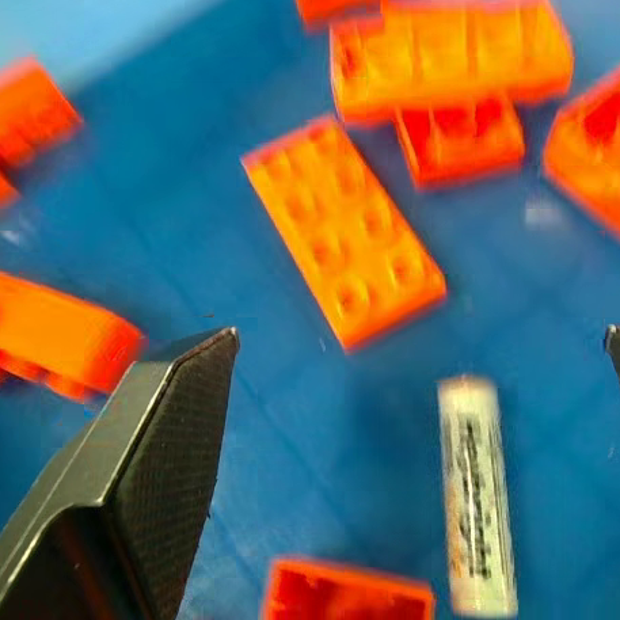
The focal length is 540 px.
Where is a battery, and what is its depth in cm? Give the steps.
Location: (476, 512)
Opposite edges: (445, 501), (507, 497)
Span in pixels = √((507 − 445)² + (501 − 497)²) = 62 px
Physical span ≈ 1.4 cm
Distance = focal length × physical span ÷ span in pixels = 540 × 1.4 ÷ 62 = 12.2 cm
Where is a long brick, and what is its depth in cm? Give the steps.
Location: (346, 232)
Opposite edges: (292, 257), (392, 201)
Span in pixels = √((392 − 292)² + (257 − 201)²) = 115 px
Physical span ≈ 3.2 cm
Distance = focal length × physical span ÷ span in pixels = 540 × 3.2 ÷ 115 = 15.0 cm
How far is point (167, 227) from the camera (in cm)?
16.9
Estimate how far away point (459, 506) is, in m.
0.123
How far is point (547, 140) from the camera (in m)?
0.163
